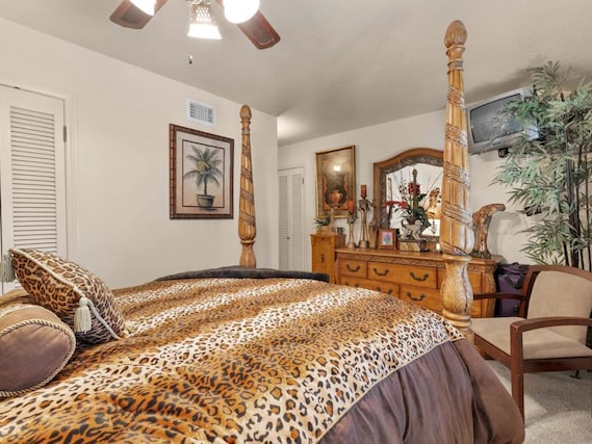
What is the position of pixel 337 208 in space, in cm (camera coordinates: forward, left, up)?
(429, -59, 19)

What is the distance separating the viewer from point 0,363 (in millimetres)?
632

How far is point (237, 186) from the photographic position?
3.37 meters

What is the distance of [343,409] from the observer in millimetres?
767

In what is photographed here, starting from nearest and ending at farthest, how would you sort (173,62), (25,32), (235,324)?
(235,324)
(25,32)
(173,62)

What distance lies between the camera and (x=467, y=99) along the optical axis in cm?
306

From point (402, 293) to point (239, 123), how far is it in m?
2.48

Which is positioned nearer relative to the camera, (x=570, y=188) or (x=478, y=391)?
(x=478, y=391)

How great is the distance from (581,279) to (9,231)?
365 centimetres

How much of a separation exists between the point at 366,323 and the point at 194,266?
2.32 metres

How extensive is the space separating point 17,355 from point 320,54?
2.41 meters

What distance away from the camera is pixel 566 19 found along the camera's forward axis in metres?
1.80

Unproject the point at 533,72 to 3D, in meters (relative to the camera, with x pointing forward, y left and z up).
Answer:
(2.37, -1.87, 1.18)

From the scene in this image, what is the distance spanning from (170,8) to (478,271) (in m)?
2.97

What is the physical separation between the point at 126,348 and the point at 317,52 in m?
2.26

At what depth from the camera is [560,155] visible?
2.29 meters

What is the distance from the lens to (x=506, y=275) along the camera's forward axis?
2.53 m

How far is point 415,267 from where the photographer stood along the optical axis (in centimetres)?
296

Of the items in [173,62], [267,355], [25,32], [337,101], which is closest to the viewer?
[267,355]

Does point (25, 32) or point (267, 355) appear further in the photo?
point (25, 32)

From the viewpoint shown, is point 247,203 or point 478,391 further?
point 247,203

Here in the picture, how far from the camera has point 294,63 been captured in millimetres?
2481

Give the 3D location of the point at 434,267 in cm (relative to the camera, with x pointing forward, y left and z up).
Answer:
(283, -129, -43)
